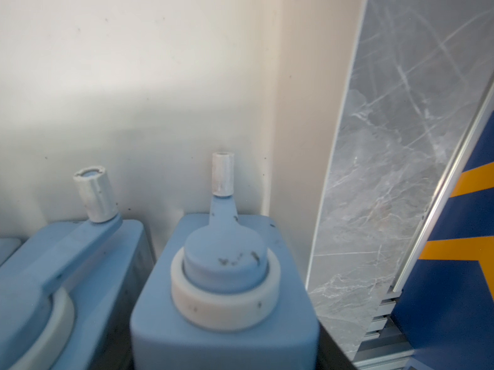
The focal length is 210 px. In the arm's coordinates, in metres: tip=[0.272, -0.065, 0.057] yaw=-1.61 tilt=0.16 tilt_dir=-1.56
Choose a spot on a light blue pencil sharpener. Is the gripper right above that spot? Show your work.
Light blue pencil sharpener: pixel (42, 320)
Where the gripper would land: (215, 233)
Gap right in the image: about -0.054 m
Gap up in the image: about 0.030 m, ignoring height (the point only appears below the landing spot because of the viewpoint)
Image right, in the arm's axes = (cos(yaw), sin(yaw)) = (cos(-1.61), sin(-1.61)) = (-0.039, -0.999)
Image up, in the arm's axes = (-sin(yaw), cos(yaw)) = (0.999, -0.039)
Move = gap right * image right + gap up * image up = -0.054 * (-0.039, -0.999) + 0.030 * (0.999, -0.039) = (0.032, 0.053) m
New position = tip + move = (0.272, -0.065) + (0.032, 0.053) = (0.304, -0.012) m
Length of the move = sqrt(0.032^2 + 0.053^2) = 0.062 m
Lined up (within 0.02 m)? 0.062 >= 0.02, so no
